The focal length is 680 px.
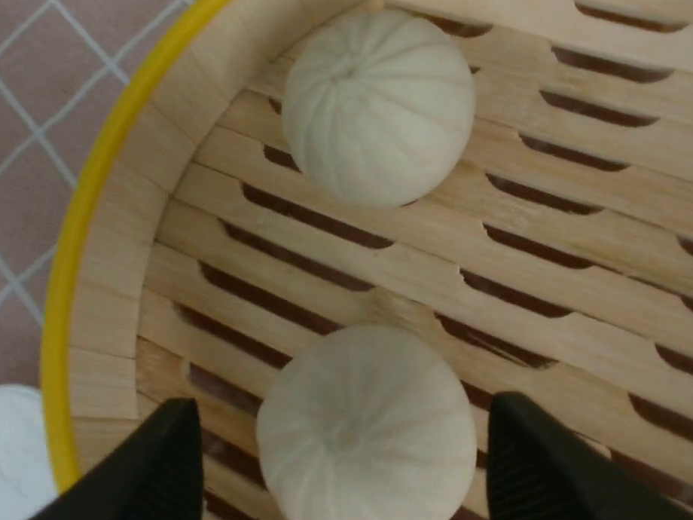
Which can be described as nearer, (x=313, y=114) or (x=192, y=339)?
(x=313, y=114)

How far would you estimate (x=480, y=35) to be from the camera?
20.7 cm

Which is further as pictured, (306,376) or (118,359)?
(118,359)

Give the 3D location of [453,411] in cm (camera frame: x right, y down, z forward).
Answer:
(2.4, 3.4, 15.2)

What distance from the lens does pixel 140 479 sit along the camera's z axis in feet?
0.28

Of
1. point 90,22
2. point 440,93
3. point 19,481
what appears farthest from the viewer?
point 90,22

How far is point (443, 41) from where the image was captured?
0.582 feet

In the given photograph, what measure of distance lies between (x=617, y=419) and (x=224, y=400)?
103 millimetres

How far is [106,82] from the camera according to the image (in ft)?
0.92

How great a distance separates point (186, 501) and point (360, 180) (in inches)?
3.67

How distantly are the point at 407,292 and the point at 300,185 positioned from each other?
46 mm

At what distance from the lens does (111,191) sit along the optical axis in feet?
0.62

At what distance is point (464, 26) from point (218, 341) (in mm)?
120

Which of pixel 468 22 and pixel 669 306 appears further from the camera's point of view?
pixel 468 22

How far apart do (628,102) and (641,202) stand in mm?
28

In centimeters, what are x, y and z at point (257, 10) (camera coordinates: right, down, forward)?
(-2.5, -7.1, 19.6)

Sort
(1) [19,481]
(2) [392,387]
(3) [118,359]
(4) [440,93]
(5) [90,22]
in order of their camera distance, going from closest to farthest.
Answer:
(2) [392,387] < (4) [440,93] < (3) [118,359] < (1) [19,481] < (5) [90,22]

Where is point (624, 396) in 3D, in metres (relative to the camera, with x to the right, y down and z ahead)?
(0.068, 0.034, 0.172)

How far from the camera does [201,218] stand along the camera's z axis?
21.0cm

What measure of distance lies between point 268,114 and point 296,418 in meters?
0.10

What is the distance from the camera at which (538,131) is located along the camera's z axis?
0.20m

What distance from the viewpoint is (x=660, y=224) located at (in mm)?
181

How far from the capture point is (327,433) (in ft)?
0.48
